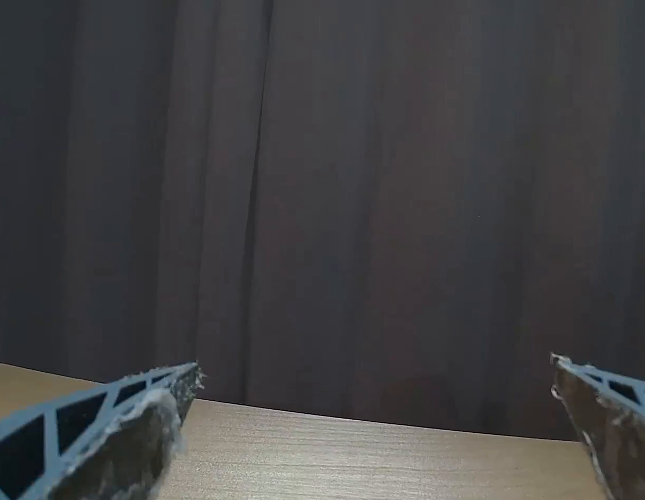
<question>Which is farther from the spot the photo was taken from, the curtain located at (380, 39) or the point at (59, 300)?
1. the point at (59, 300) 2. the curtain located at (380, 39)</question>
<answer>1</answer>
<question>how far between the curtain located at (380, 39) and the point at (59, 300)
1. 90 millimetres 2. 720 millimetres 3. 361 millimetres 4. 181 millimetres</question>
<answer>2</answer>
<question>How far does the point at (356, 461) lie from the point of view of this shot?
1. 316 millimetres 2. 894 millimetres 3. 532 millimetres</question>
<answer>1</answer>
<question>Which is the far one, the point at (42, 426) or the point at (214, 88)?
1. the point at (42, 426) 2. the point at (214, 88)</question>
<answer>2</answer>
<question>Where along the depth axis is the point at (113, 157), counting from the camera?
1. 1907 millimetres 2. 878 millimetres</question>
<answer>2</answer>
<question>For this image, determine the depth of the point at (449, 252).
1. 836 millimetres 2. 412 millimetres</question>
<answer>1</answer>
